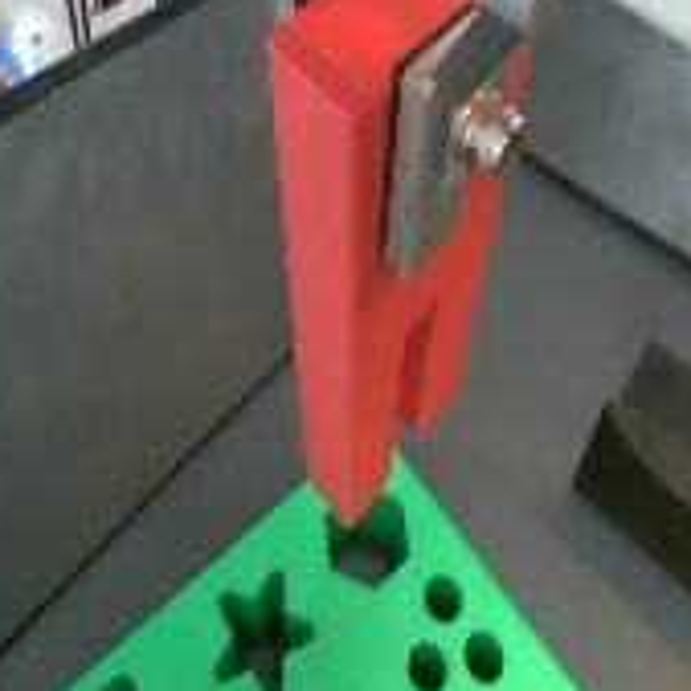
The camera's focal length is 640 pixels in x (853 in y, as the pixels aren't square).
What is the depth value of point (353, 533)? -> 436 mm.
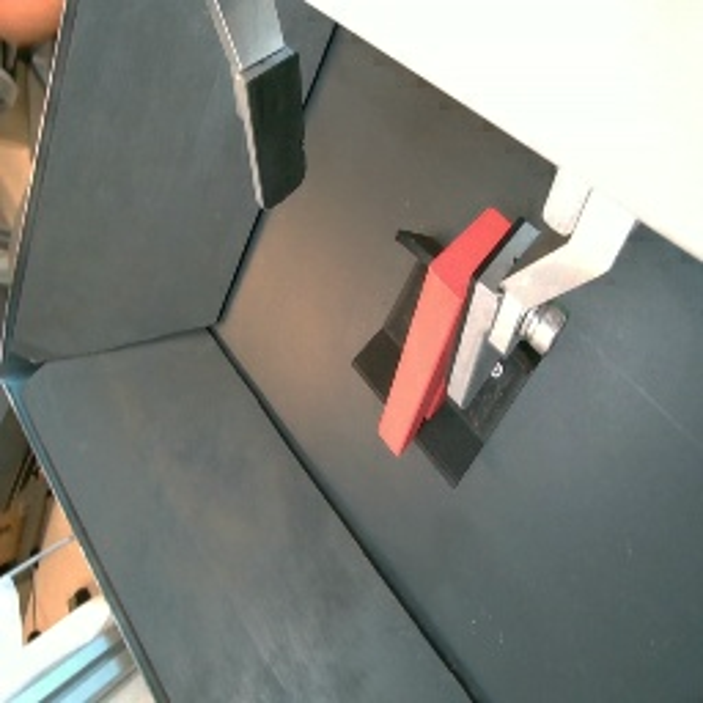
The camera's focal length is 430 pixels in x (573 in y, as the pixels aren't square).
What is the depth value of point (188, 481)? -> 457 mm.
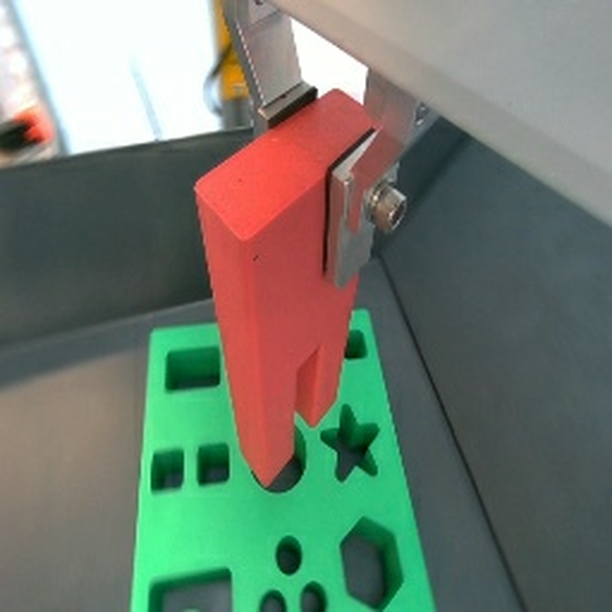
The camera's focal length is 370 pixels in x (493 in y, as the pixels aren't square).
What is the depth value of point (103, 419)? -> 384 mm.
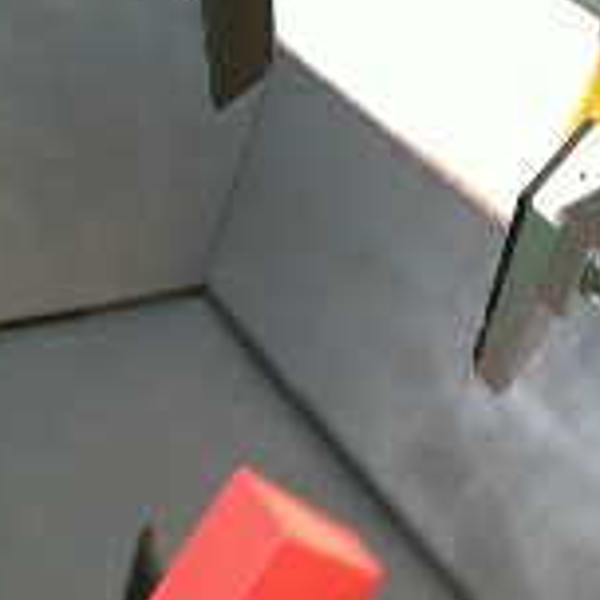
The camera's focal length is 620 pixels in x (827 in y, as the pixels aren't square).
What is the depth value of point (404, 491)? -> 454 mm.
